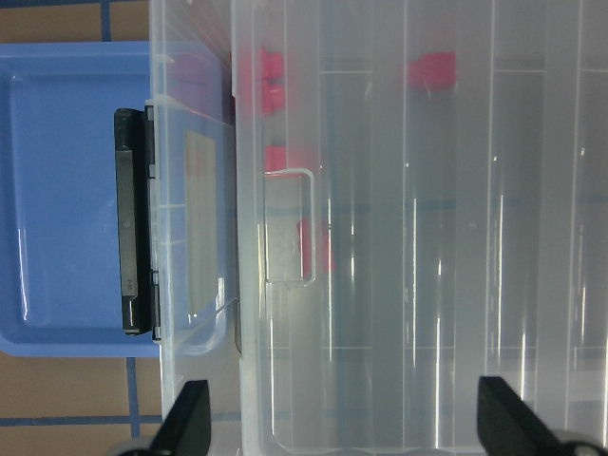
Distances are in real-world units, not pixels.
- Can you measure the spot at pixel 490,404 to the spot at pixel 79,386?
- Estimated: 19.7 in.
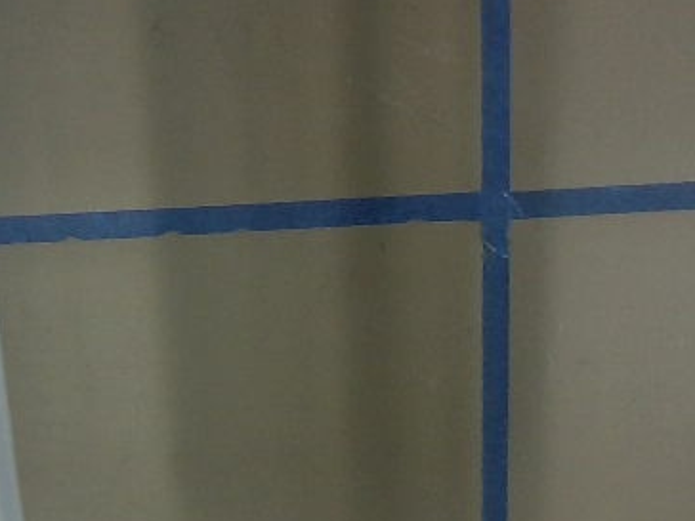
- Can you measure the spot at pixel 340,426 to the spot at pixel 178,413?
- Estimated: 2.4 in.
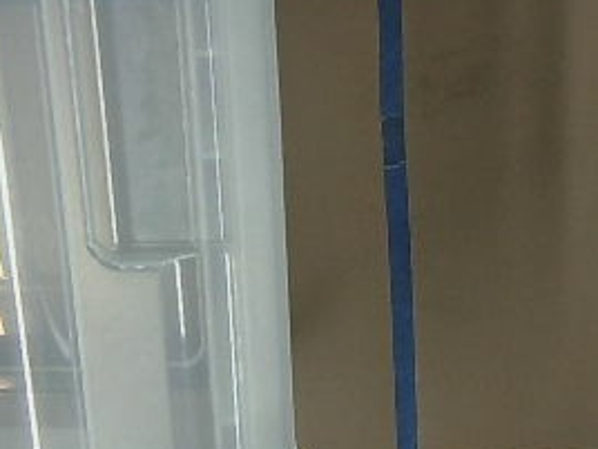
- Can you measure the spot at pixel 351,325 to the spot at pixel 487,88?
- Estimated: 4.9 in.
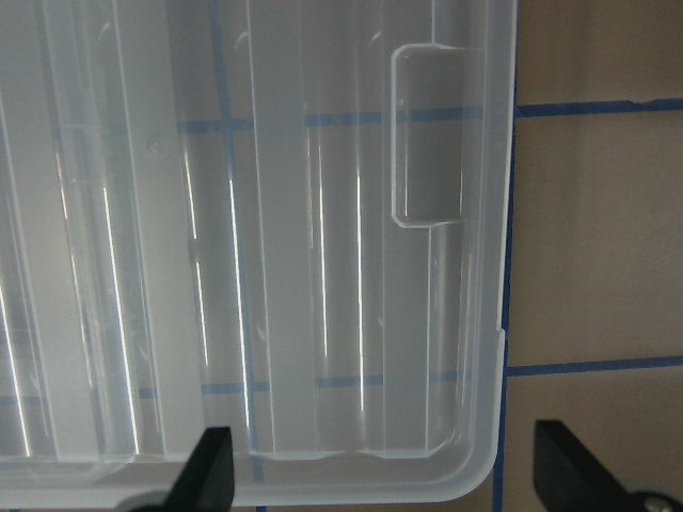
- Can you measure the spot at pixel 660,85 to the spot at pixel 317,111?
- Estimated: 11.5 in.
